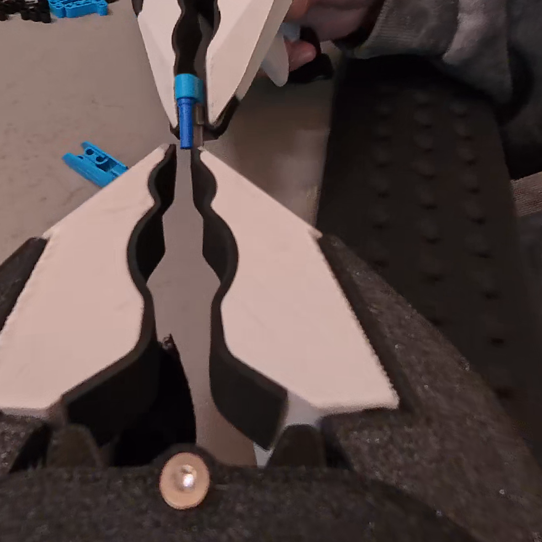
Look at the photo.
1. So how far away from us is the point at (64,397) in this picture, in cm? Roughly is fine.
Maybe 6 cm.
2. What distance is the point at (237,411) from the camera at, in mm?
81 mm.
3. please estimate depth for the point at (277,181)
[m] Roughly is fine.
Maybe 0.25 m.
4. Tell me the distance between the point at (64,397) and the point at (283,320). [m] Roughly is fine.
0.04 m or so.
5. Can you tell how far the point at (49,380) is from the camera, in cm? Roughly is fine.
7 cm from the camera.
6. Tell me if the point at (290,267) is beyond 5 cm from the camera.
yes
